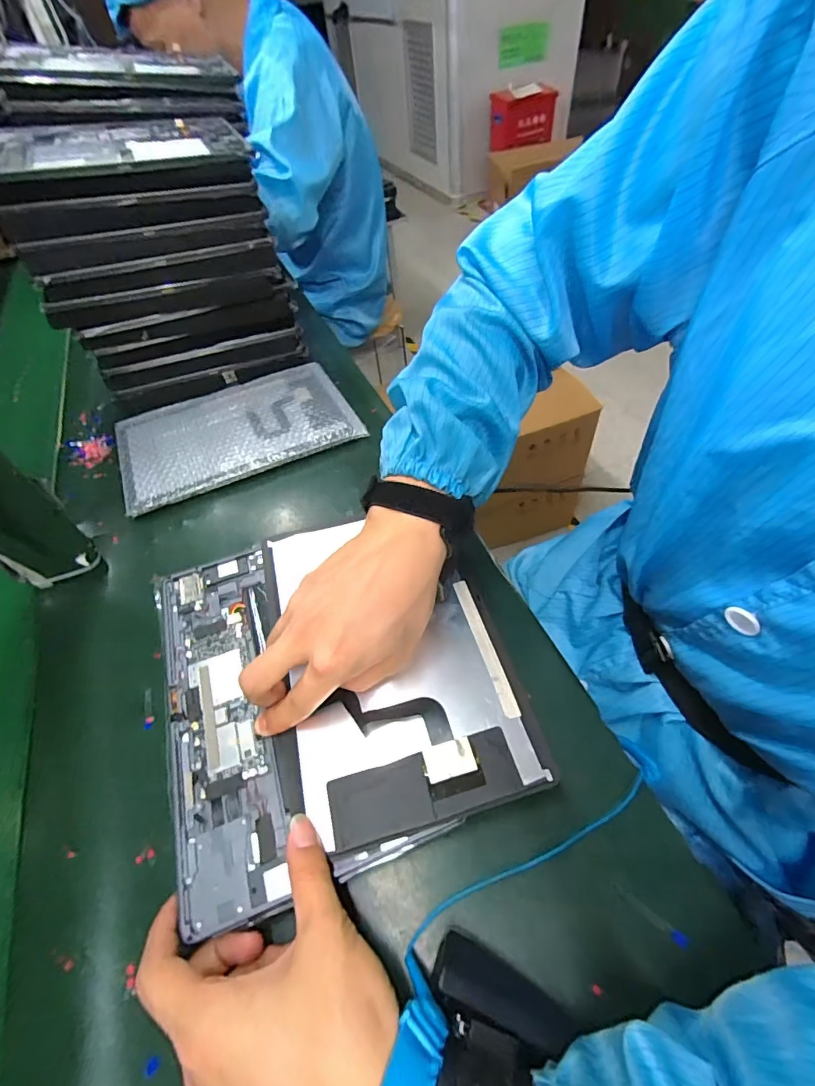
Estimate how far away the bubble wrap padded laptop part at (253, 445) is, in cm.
55.1
